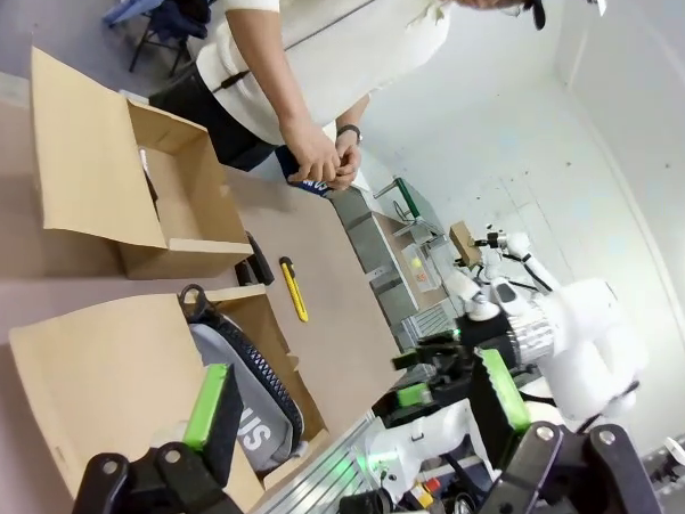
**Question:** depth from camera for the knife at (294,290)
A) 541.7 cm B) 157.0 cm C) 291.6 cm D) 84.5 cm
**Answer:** D) 84.5 cm

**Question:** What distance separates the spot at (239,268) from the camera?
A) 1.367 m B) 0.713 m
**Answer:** B) 0.713 m

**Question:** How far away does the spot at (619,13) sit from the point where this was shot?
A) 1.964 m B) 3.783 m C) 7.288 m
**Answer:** A) 1.964 m

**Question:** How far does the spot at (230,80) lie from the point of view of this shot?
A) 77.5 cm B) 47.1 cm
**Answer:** A) 77.5 cm

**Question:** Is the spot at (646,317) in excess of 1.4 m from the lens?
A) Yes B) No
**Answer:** A) Yes

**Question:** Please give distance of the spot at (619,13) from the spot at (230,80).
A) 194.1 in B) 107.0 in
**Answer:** B) 107.0 in

